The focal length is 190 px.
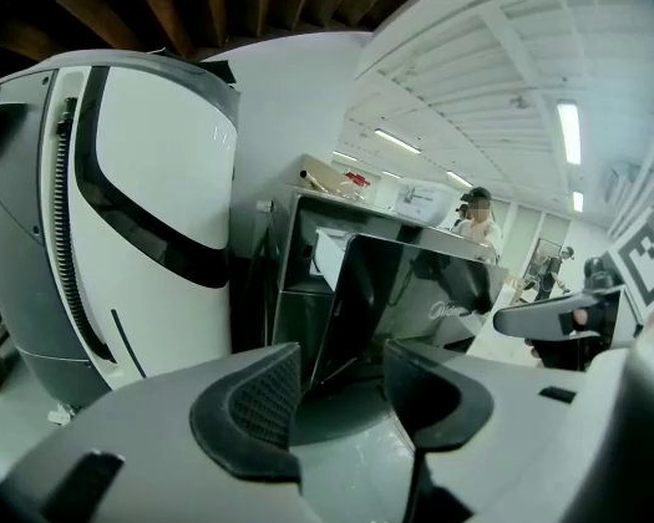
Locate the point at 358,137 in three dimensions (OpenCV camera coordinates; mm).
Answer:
(683, -2872, 3809)

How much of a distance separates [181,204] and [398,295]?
37.4 centimetres

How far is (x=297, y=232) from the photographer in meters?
0.245

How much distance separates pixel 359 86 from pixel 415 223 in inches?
119.88

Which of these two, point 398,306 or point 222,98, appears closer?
point 398,306

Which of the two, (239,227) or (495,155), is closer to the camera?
(239,227)

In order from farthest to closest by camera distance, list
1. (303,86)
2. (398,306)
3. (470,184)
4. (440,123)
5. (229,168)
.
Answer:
(470,184) > (440,123) > (303,86) > (229,168) > (398,306)

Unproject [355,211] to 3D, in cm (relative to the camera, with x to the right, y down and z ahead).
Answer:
(4.0, -7.1, 25.5)

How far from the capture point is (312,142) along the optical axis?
56.94 inches

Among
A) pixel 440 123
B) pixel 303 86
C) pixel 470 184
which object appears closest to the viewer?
pixel 303 86

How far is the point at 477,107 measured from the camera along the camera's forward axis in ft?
5.071

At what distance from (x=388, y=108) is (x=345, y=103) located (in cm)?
171.1

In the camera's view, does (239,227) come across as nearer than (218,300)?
No

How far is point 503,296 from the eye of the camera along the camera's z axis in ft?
7.447

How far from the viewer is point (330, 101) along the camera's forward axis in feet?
4.348

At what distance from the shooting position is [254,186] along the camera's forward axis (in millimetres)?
1398

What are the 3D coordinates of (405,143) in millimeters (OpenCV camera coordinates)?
(1577, -2422, 3250)

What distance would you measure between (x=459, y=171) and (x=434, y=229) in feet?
17.731

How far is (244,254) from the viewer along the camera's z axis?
63.56 inches

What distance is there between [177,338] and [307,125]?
5.421ft

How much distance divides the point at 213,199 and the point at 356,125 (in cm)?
410.3

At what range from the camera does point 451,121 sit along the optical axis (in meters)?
2.140

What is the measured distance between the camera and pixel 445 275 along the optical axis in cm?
11.1
